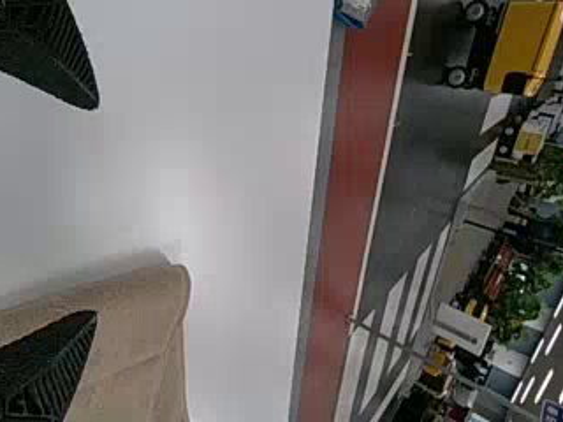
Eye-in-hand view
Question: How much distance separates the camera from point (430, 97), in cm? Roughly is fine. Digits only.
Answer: 352

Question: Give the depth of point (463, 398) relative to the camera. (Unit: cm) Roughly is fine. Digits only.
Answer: 929

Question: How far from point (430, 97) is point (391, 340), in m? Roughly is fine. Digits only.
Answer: 2.17

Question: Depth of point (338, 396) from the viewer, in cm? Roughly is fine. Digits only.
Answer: 420

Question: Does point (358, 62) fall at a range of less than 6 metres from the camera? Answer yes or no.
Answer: yes

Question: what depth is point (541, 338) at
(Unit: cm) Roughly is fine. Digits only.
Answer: 1019

